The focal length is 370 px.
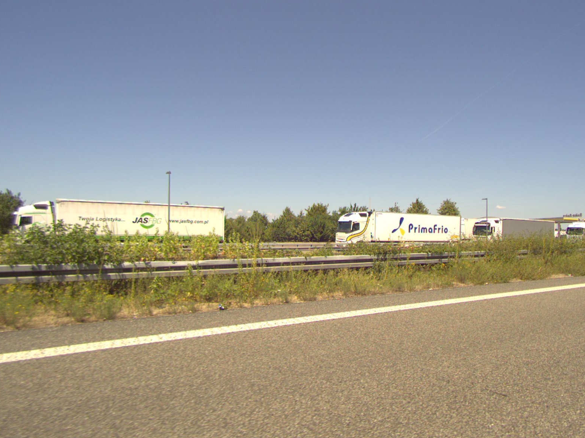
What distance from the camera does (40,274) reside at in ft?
20.5

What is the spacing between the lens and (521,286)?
9013mm

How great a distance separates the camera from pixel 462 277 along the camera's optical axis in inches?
387

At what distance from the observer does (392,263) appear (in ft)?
32.7

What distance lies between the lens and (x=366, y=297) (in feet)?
24.3

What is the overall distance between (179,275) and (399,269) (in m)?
6.02

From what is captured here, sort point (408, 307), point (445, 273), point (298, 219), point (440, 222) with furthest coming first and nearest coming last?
point (298, 219)
point (440, 222)
point (445, 273)
point (408, 307)

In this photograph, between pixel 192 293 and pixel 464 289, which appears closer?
pixel 192 293

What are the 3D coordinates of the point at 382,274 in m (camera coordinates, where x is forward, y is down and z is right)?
(8.43, 1.24, 2.07)

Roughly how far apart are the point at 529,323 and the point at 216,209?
106 feet

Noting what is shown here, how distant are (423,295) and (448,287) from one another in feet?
4.71

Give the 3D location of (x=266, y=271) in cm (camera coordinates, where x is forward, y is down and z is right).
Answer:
(777, 107, -54)

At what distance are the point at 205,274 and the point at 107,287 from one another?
1.74 m

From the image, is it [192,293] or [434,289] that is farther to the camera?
[434,289]

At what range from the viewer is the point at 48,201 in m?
29.6

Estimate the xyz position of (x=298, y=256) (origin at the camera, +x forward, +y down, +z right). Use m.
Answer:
(8.58, 0.84, 0.13)

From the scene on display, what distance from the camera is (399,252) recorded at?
10143 mm

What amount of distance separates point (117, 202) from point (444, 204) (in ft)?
174

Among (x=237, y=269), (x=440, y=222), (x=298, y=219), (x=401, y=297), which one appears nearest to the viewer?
(x=401, y=297)

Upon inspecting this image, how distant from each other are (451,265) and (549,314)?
4180 mm

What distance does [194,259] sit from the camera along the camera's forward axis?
7414 mm

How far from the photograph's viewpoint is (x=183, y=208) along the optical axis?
113 feet

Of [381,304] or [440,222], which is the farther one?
[440,222]
